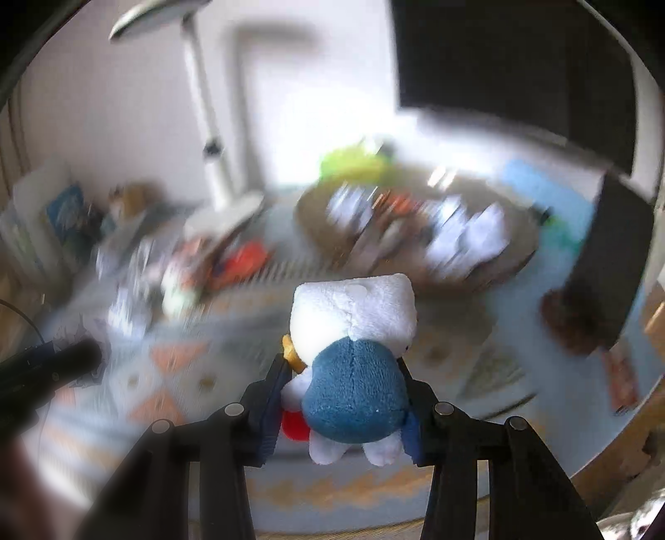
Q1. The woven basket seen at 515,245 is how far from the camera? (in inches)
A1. 7.9 in

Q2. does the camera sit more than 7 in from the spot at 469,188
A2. Yep

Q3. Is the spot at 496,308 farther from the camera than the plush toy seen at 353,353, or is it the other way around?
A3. The spot at 496,308

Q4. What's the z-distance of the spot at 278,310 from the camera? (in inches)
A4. 9.8 in

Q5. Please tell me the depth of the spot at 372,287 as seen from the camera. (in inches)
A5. 4.2 in

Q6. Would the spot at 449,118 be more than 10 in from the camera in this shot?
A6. Yep

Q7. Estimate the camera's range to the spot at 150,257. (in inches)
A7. 11.1 in

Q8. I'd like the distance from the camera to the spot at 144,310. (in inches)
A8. 9.8 in

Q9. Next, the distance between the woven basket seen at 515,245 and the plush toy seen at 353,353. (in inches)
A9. 8.5 in

